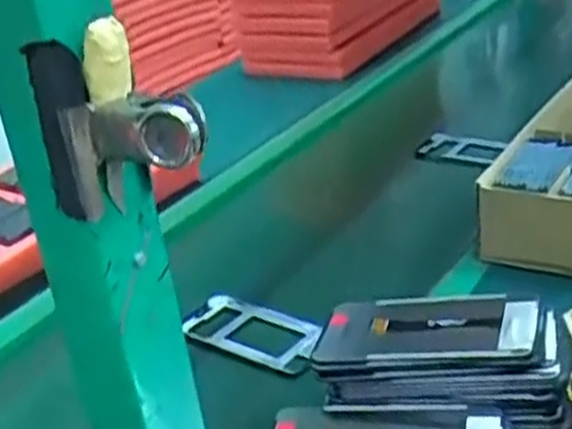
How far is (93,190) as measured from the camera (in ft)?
1.108

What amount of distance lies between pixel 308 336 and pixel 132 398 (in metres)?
0.388

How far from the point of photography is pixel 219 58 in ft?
8.815

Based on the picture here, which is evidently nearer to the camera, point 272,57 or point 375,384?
point 375,384

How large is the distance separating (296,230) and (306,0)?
0.515 meters

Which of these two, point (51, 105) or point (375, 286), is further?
point (375, 286)

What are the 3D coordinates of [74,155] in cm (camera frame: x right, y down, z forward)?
(-8.6, -2.4, 33.0)

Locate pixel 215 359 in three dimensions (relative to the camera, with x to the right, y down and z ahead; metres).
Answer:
(-0.067, 0.137, 0.766)

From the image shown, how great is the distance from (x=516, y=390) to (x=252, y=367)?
0.949 feet

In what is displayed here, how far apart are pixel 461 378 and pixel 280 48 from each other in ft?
3.478

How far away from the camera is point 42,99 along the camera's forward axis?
0.321m

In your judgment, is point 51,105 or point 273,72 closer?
point 51,105

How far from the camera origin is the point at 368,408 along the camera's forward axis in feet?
1.858

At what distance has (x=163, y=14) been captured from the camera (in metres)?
2.573

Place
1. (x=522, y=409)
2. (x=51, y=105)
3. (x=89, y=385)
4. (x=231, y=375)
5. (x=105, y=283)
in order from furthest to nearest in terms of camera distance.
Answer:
(x=231, y=375), (x=522, y=409), (x=89, y=385), (x=105, y=283), (x=51, y=105)

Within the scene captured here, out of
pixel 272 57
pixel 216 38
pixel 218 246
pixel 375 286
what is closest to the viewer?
pixel 272 57

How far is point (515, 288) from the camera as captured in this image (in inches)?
32.22

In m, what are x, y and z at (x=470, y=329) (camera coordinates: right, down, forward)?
(0.127, 0.080, 0.559)

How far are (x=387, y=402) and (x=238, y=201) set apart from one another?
1.266 meters

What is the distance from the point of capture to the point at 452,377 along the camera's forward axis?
1.787ft

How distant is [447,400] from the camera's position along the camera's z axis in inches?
21.52

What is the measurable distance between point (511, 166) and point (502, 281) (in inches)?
5.38

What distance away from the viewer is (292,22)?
1.444 metres
